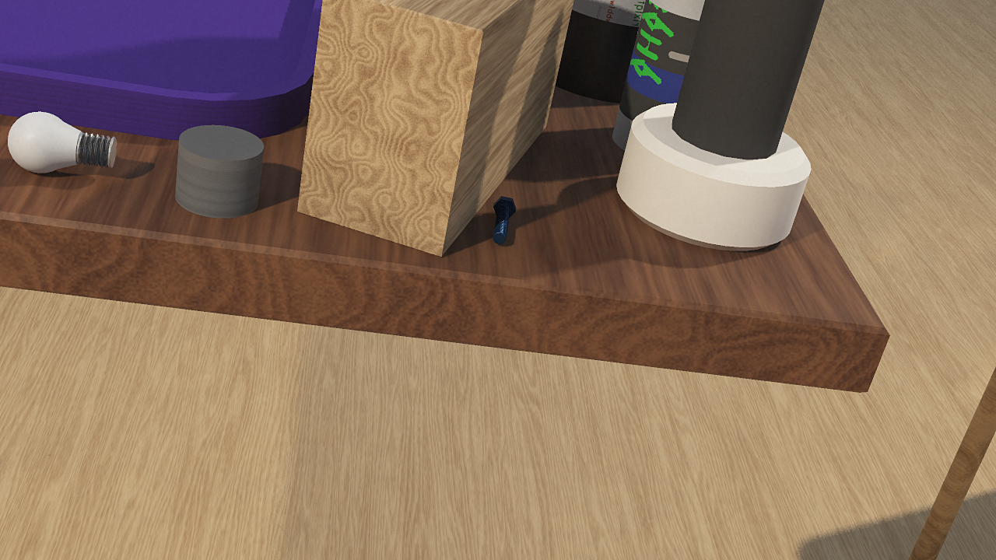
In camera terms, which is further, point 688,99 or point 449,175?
point 688,99

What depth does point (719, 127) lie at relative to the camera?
0.495 metres

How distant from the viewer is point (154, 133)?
1.638 ft

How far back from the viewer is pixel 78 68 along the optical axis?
538 millimetres

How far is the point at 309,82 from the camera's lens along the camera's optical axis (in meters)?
0.537

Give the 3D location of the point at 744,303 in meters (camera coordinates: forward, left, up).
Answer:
(0.471, -0.092, -0.009)

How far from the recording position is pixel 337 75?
438 mm

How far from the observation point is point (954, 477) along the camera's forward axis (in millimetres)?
1445

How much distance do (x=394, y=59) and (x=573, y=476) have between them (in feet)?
3.909

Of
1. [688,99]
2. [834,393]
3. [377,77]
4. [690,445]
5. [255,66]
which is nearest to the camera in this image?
[377,77]

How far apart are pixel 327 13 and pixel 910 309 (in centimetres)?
188.0

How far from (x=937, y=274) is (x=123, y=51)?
1.976 metres

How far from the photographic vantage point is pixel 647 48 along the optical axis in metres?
0.556

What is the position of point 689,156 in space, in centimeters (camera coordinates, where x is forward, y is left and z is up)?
(49.3, -7.4, 4.8)

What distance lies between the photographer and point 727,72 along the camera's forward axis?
485 millimetres

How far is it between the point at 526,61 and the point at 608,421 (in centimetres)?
122.9

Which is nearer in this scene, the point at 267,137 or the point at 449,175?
the point at 449,175
